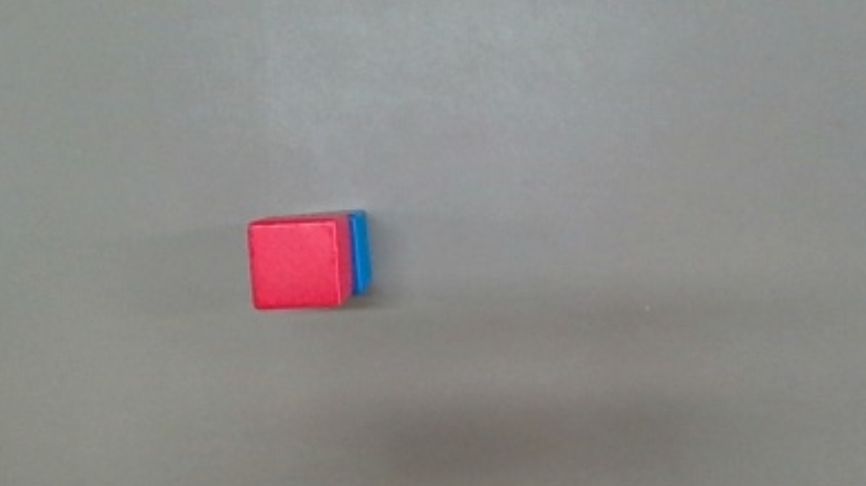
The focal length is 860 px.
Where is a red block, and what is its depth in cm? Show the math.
Position in the image: (299, 257)
Opposite edges: (298, 218), (303, 306)
Apparent span = √((303 − 298)² + (306 − 218)²) = 88 px
True span ≈ 4.9 cm
Depth = focal length × true span / apparent span = 860 × 4.9 / 88 = 47.9 cm
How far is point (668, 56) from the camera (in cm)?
54.6
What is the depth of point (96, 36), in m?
0.56
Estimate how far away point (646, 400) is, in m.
0.58
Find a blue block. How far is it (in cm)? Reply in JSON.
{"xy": [358, 275], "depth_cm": 52.3}
